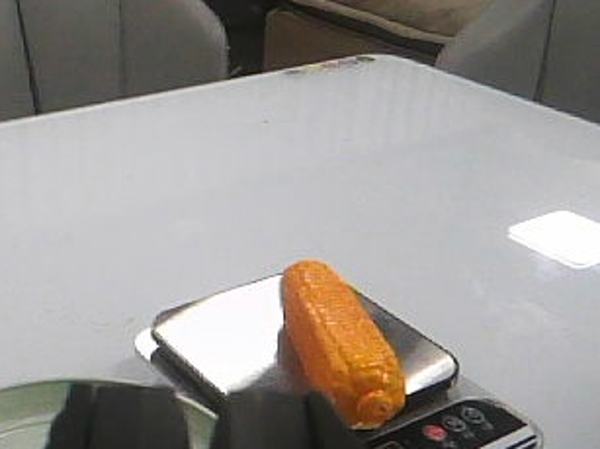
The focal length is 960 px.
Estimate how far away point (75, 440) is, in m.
0.101
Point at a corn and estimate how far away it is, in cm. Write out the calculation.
Position in the image: (344, 352)
Edge pixels: (303, 367), (371, 321)
Apparent size = √((371 - 303)² + (367 - 321)²) = 82 px
Real size ≈ 4.3 cm
Distance from the camera = focal length · real size / apparent size = 960 · 4.3 / 82 = 50.3 cm
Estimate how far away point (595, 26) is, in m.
1.172
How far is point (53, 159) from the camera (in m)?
0.884
